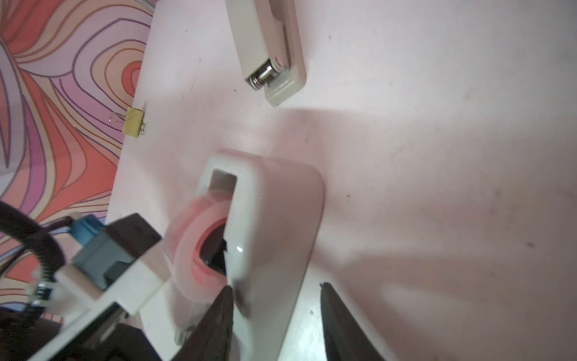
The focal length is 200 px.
[request] how far left right up down to get on the stapler @ (269,53)
[reply] left 0.8 centimeters and up 9.7 centimeters
[request] Is the yellow binder clip @ (135,121) less than 80 centimeters from the gripper's fingertips? Yes or no?
[reply] yes
[request] Distance from the jaw tips to the stapler @ (269,53) along the approach axis?
[reply] 7.7 centimeters
